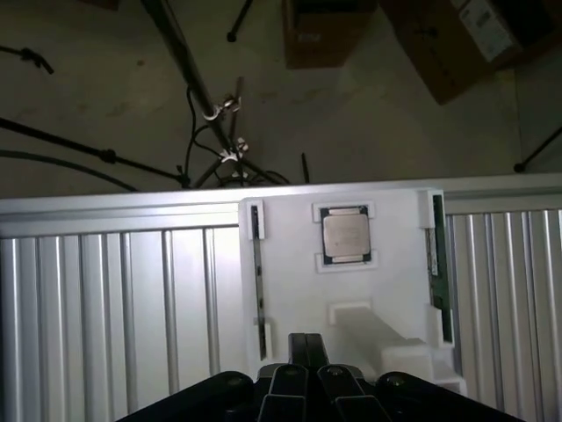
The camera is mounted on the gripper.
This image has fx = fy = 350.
Prompt: If I'm looking through this camera, how far away is the spot at pixel (x=394, y=283)?
(A) 0.197 meters (B) 0.333 meters
Response: (B) 0.333 meters

Prompt: How far does the spot at pixel (x=85, y=127) lie from the point of view of this shot?
(A) 1.170 meters (B) 0.377 meters (C) 0.664 meters (D) 2.060 meters
Response: (A) 1.170 meters

Prompt: Find the distance between the long green ram stick near (x=436, y=268) and the white plastic fixture near (x=290, y=265).
(A) 0.091 meters (B) 0.137 meters
Response: (B) 0.137 meters

Prompt: Determine the distance from the spot at pixel (x=394, y=283) to the spot at pixel (x=95, y=344).
(A) 0.292 meters (B) 2.680 meters (C) 0.611 meters (D) 1.280 meters
Response: (A) 0.292 meters

Prompt: Estimate the distance between the camera and the long green ram stick near (x=436, y=268).
(A) 0.320 meters (B) 0.166 meters
Response: (A) 0.320 meters

Prompt: Camera distance of the white plastic fixture near (x=290, y=265)?
(A) 0.329 meters (B) 0.484 meters
Response: (A) 0.329 meters

